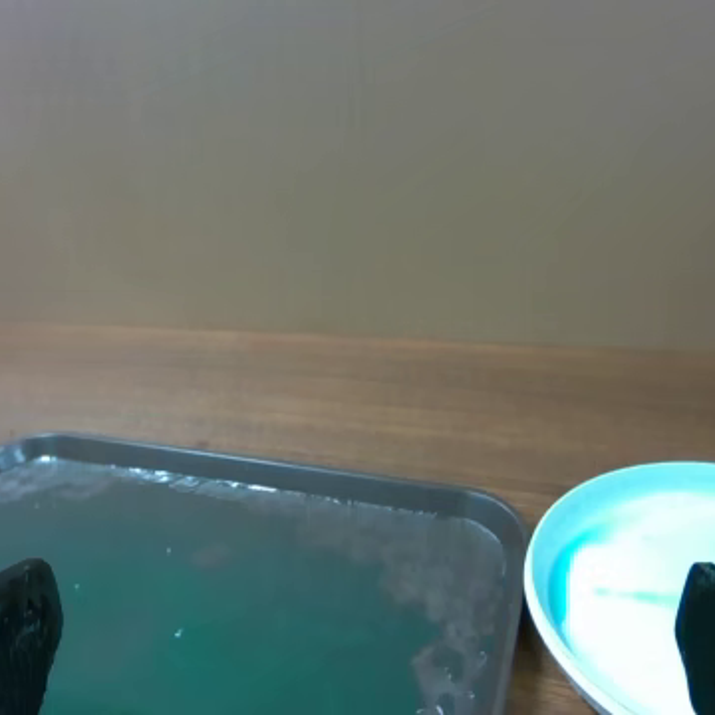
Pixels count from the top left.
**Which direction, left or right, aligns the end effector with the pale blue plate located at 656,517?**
right

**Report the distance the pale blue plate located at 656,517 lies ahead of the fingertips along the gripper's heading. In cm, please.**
22.3cm

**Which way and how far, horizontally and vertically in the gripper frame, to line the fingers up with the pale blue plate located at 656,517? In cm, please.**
right by 16.1cm; down by 16.4cm

